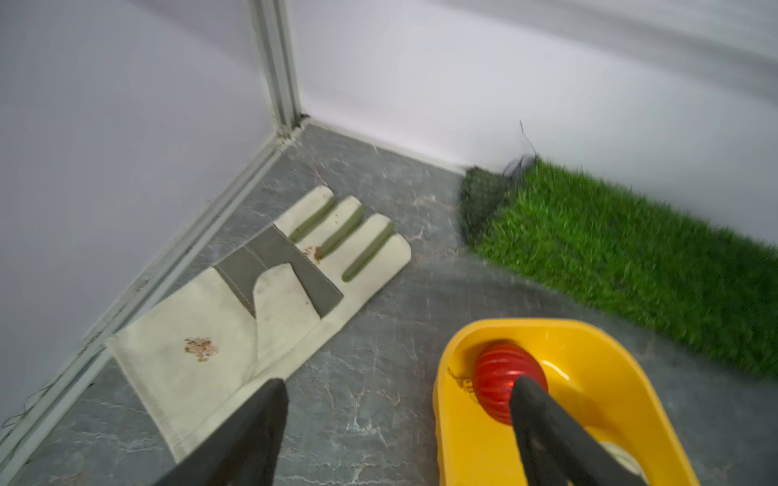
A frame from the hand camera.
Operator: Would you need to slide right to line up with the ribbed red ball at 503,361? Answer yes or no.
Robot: yes
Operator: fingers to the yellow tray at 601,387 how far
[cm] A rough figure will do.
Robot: approx 24 cm
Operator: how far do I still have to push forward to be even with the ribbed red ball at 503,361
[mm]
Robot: The ribbed red ball at 503,361: 87 mm.
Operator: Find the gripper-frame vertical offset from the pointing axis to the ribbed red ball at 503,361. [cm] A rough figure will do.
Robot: Shift 9 cm down.
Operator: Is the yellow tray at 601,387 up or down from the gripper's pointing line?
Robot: The gripper should go down.
